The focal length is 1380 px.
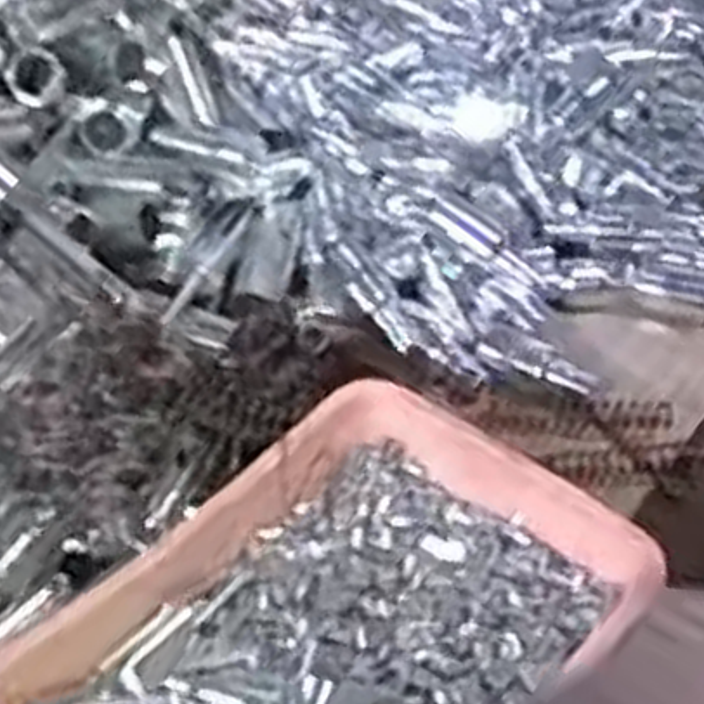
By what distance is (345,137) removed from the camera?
621 mm

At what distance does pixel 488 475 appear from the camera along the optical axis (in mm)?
492

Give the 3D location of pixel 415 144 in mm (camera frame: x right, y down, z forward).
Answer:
(29, -93, 626)

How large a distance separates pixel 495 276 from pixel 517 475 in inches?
5.21

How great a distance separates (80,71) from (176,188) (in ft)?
0.27

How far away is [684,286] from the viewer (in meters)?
0.61

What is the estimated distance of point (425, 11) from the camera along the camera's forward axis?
67.8 centimetres

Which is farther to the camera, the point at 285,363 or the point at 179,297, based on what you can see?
the point at 179,297

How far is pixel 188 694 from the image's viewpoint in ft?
1.44

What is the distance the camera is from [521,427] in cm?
55.5

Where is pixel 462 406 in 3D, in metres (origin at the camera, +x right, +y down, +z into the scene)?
(0.045, 0.022, 0.560)

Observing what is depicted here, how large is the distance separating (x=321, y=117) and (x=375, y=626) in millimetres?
266

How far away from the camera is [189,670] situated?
0.45 metres

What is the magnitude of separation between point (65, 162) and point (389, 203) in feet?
0.48

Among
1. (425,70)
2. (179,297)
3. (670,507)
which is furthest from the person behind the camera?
(425,70)

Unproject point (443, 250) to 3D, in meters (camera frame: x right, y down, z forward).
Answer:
(0.039, -0.043, 0.589)

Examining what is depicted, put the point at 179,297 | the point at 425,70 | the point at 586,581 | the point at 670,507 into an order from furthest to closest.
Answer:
the point at 425,70 > the point at 179,297 > the point at 670,507 > the point at 586,581

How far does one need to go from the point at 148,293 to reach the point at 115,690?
20.6cm

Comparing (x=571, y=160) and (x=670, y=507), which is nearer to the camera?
(x=670, y=507)

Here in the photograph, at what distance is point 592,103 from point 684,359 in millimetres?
137

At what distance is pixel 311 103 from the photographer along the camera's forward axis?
64.2cm

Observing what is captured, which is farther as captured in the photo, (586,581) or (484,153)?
(484,153)

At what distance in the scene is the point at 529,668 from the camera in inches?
17.65
